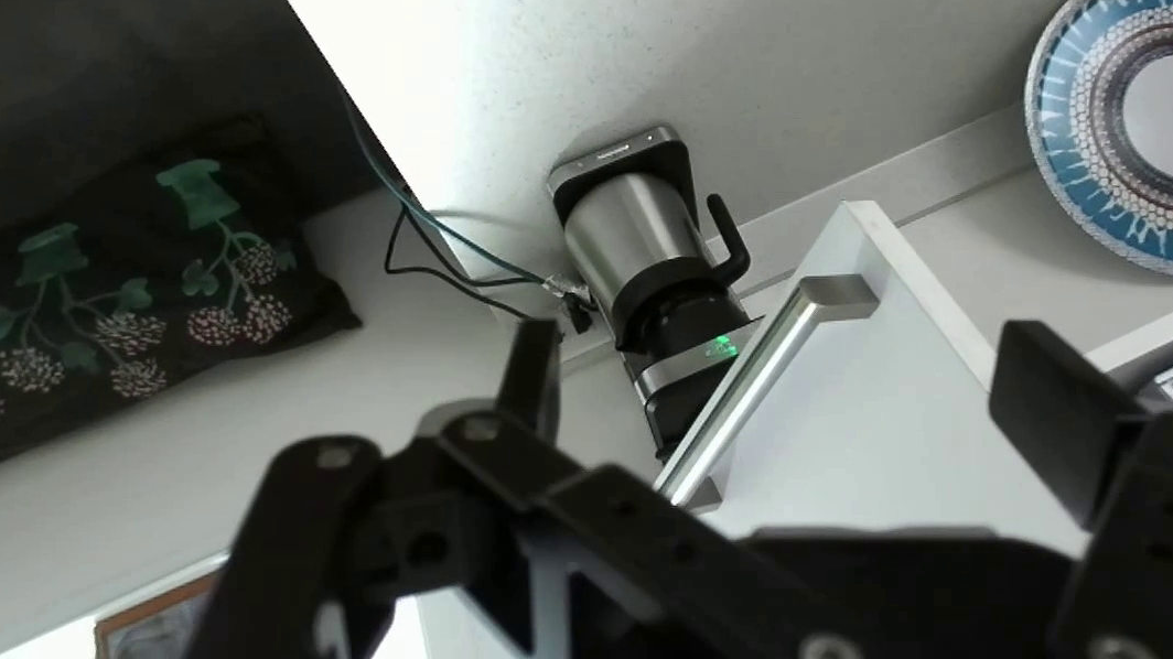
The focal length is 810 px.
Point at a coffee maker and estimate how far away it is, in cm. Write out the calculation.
Pixel: (623, 188)
Edge pixels: (604, 315), (746, 252)
Size in the image = sqrt((746 - 604)^2 + (315 - 252)^2) = 155 px
Physical size: about 17.8 cm
Depth = focal length * physical size / size in the image = 810 * 17.8 / 155 = 93.0 cm
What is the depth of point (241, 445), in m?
1.17
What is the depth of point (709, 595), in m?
0.08
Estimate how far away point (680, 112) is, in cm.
97.5
